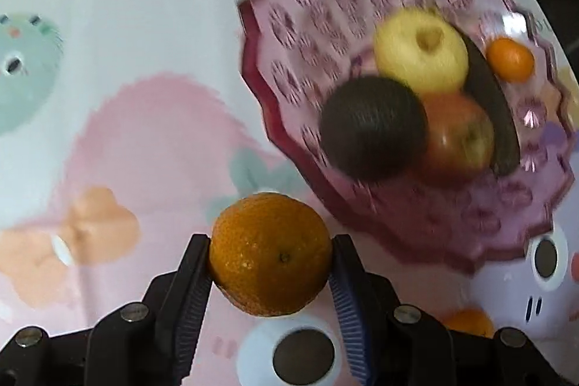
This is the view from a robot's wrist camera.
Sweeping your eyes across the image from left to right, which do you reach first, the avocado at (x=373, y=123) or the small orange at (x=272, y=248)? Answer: the small orange
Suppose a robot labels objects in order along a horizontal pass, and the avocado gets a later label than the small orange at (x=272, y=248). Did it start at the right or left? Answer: left
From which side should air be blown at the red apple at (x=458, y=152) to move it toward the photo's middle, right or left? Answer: right
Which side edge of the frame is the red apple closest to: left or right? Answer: right
